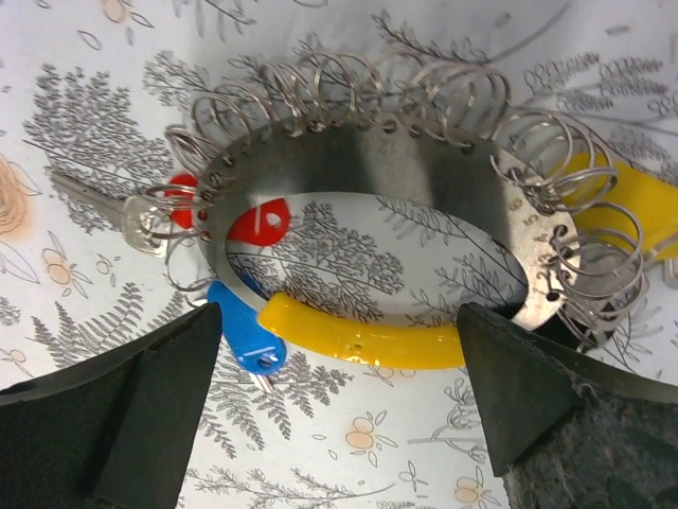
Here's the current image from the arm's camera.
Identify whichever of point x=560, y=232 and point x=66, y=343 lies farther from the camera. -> point x=66, y=343
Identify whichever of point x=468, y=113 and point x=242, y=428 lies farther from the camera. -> point x=242, y=428
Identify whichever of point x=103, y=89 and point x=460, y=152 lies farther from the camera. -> point x=103, y=89
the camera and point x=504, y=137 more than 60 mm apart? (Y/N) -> Y
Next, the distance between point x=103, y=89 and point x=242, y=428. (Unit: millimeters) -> 159 mm
